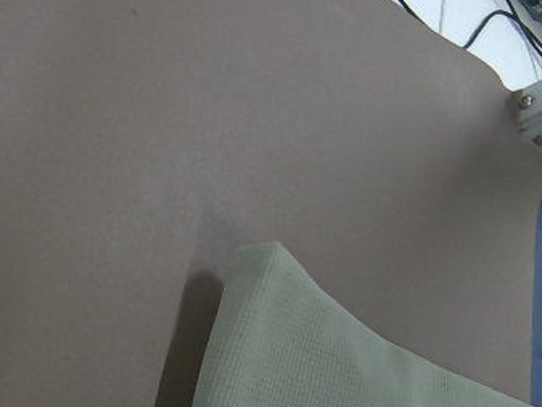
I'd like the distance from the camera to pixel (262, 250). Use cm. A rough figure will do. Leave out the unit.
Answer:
31
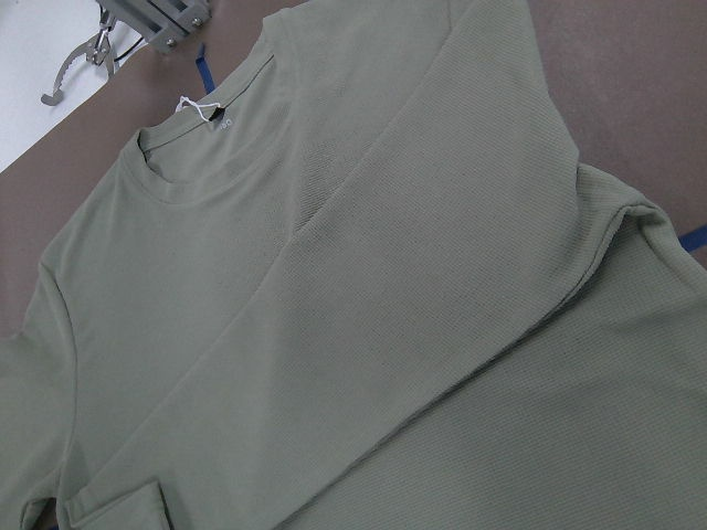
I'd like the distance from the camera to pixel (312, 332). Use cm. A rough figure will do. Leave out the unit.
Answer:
37
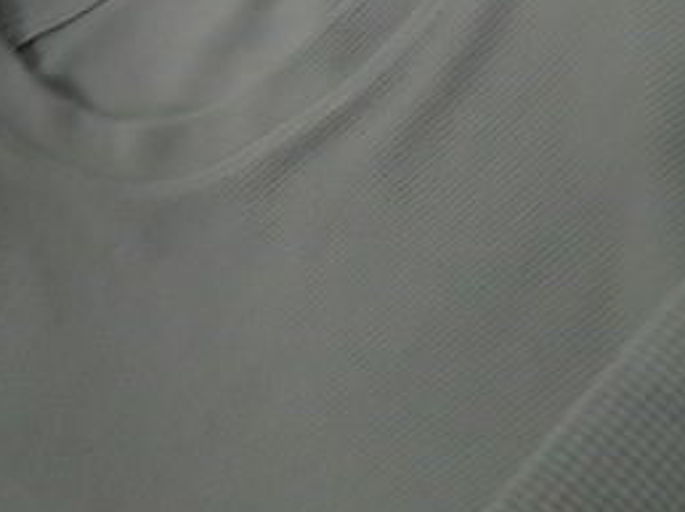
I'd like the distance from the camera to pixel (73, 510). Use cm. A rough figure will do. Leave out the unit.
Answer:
35
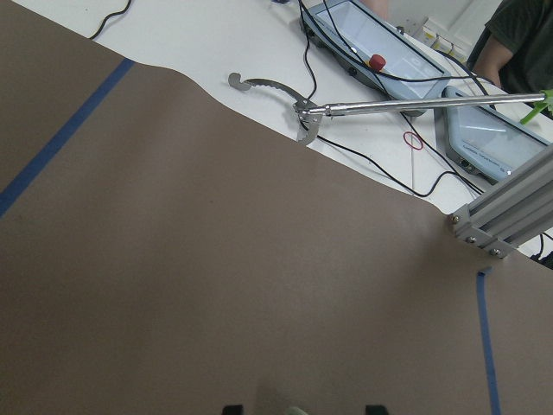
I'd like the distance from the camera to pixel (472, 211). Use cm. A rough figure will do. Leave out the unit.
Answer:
42
